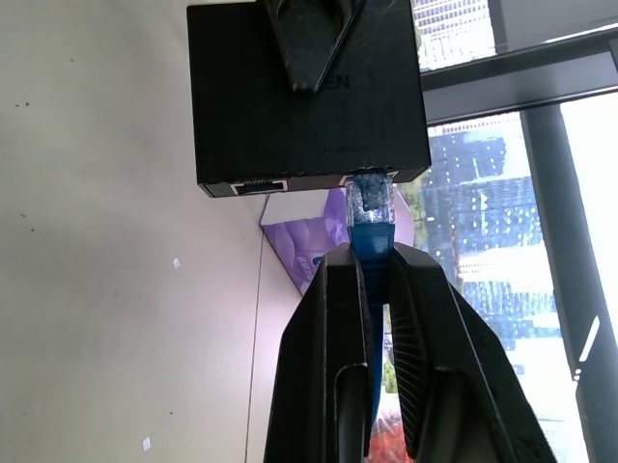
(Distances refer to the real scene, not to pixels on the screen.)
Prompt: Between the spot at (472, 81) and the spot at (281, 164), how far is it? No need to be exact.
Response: 103 cm

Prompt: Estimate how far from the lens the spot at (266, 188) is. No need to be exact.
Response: 10 cm

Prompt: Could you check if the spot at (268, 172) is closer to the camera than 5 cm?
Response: no

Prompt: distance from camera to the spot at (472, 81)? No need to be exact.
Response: 95 cm

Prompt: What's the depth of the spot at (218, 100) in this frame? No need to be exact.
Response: 9 cm

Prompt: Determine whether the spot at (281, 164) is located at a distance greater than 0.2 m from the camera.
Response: no

